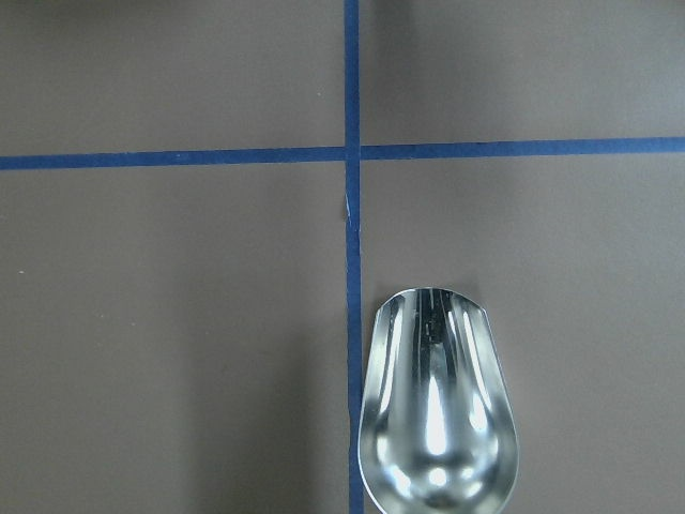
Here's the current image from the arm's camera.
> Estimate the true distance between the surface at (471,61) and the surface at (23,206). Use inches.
13.2 inches
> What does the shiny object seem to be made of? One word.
Metal
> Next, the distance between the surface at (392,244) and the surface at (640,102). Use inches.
7.5 inches
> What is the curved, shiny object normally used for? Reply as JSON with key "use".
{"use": "scooping dry goods or ice"}
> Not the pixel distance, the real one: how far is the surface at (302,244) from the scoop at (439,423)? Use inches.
5.9 inches
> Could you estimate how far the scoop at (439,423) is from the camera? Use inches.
12.5 inches
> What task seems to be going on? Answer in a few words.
Possibly picking up a metal scoop
